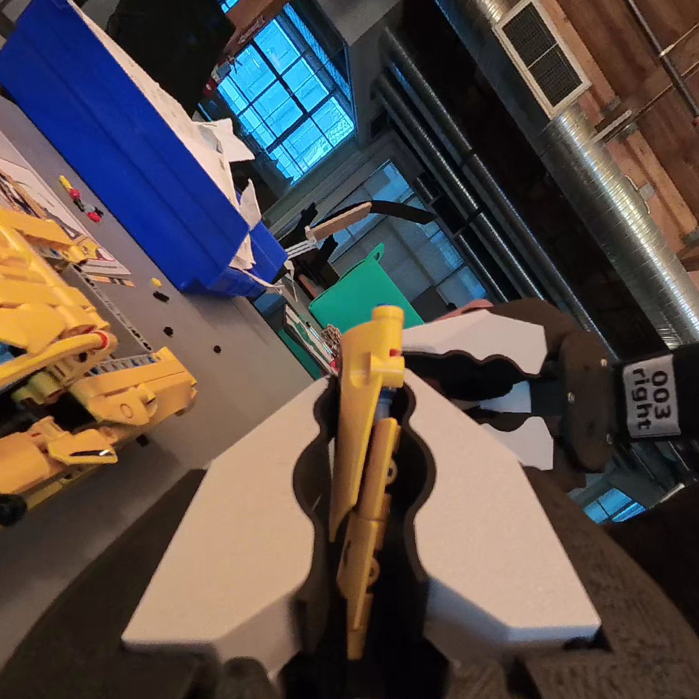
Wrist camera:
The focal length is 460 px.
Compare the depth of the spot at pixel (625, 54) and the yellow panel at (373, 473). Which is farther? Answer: spot at pixel (625, 54)
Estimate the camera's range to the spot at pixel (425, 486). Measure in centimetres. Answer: 8.8
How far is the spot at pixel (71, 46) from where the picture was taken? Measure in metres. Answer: 0.494
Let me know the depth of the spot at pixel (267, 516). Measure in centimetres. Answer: 8.0
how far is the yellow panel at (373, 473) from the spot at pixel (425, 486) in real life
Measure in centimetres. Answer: 2.1
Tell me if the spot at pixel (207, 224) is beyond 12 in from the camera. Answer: yes
